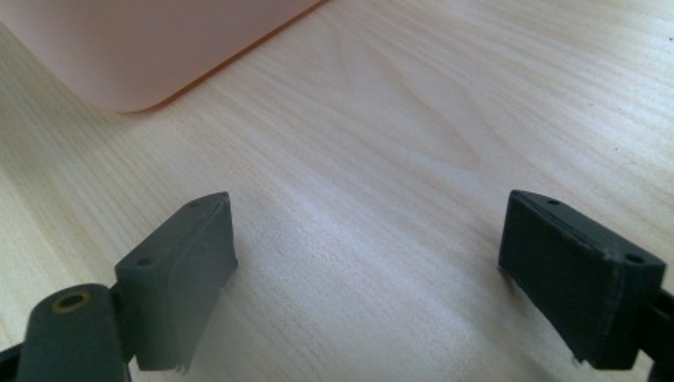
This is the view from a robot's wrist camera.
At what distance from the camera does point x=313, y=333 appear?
9.3 centimeters
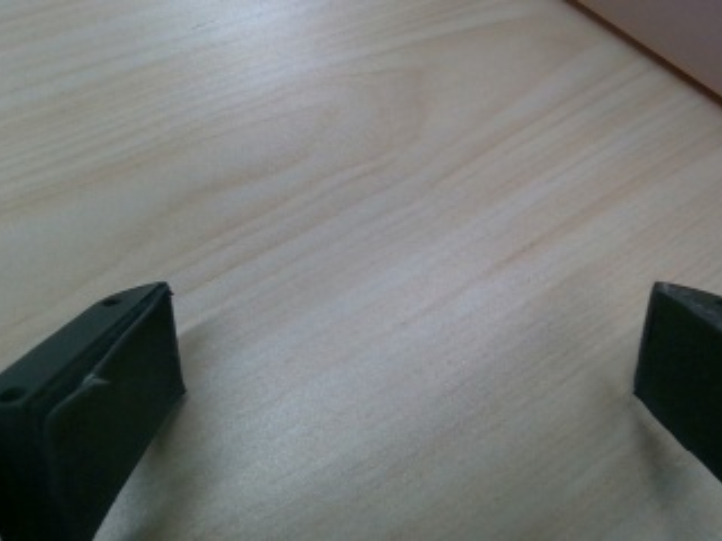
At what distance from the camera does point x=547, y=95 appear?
14.1 centimeters
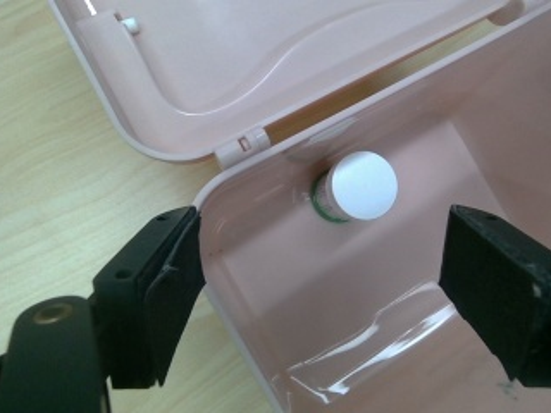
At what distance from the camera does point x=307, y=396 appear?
25.1 centimeters
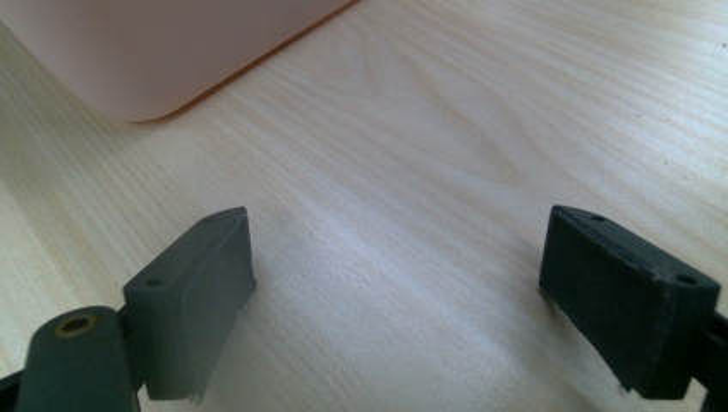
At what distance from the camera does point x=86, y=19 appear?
9.8 centimeters
